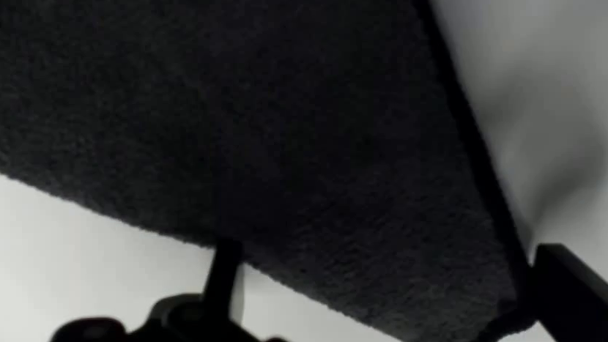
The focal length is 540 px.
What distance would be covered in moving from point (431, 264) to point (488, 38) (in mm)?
64

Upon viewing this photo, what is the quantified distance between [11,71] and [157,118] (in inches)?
1.39

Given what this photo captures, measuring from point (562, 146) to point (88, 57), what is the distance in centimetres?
13.3

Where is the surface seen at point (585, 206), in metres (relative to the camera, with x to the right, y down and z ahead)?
(0.087, 0.011, 0.170)

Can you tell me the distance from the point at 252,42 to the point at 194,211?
47 millimetres

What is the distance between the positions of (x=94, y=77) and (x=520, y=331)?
14.3 cm

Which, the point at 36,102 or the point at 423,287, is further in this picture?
the point at 423,287

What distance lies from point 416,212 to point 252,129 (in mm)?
52

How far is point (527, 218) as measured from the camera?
168 millimetres

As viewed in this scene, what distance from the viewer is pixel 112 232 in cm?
14.8

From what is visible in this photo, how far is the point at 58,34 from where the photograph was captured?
12.7 centimetres

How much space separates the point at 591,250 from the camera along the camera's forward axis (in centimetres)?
17.6

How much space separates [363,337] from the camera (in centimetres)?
17.4

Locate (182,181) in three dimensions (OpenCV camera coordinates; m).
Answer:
(-0.033, 0.003, 0.143)

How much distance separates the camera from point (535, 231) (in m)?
0.170

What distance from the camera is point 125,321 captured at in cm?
15.9

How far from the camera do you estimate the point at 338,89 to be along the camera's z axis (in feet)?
0.462

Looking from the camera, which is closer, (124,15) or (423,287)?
(124,15)

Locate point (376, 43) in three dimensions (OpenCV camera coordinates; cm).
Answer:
(1.8, -3.2, 13.9)

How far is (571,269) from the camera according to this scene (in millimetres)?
140

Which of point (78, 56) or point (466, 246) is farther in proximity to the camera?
point (466, 246)
